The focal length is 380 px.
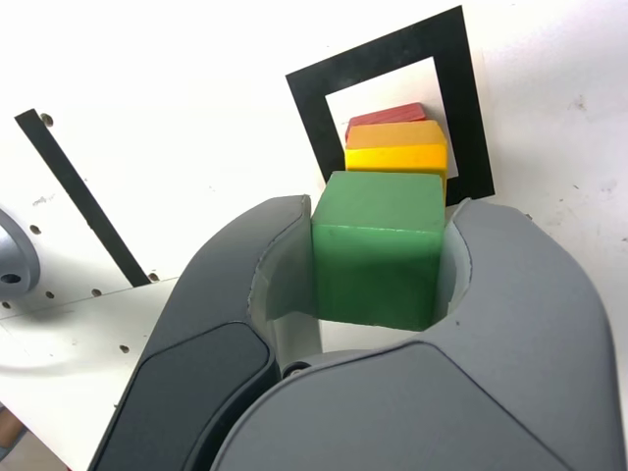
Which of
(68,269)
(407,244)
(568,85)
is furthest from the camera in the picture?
(68,269)

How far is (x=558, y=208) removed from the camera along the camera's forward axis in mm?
230

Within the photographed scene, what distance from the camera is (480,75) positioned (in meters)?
0.20

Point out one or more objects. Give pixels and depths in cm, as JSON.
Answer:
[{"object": "green cube", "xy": [379, 246], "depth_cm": 10.7}]

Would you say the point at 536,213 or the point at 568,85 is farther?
the point at 536,213

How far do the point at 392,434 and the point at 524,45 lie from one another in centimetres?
21.2

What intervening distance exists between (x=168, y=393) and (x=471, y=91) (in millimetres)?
210

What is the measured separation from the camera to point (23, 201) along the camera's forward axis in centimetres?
29.8

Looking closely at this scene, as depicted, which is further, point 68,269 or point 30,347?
point 30,347

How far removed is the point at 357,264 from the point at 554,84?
0.17 m

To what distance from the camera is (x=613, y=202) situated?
22.3 centimetres

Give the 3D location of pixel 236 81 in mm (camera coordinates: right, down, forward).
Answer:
(-44, -91, 226)

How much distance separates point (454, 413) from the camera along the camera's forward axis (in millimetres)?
53

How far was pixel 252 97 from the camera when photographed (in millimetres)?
229

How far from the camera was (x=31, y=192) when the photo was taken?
0.29m

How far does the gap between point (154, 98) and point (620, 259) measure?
1.018ft

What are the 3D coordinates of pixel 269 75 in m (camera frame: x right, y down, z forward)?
(-0.024, -0.093, 0.221)

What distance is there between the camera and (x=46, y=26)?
0.23 metres
